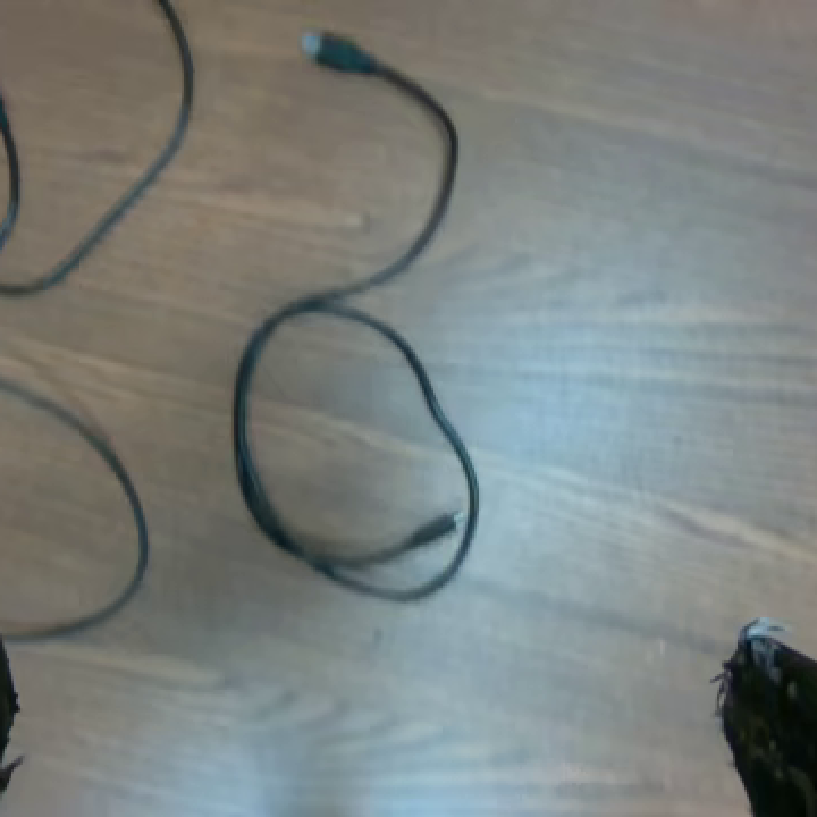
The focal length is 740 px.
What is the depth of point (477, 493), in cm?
43.7
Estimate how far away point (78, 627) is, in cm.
43.7
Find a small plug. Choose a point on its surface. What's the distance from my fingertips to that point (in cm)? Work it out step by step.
Where the fingertips would meet: pixel (365, 670), depth ≈ 9.5 cm
Small plug: pixel (332, 48), depth ≈ 44.3 cm
Forward = object depth − fingertip depth = 44.3 − 9.5 = 34.8 cm
Right of the fingertips ≈ -2.3 cm
Down from the fingertips ≈ -25.1 cm
Distance = √(forward² + right² + down²) = √(34.8² + (-2.3)² + (-25.1)²) = 43.0 cm
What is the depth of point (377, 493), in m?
0.44
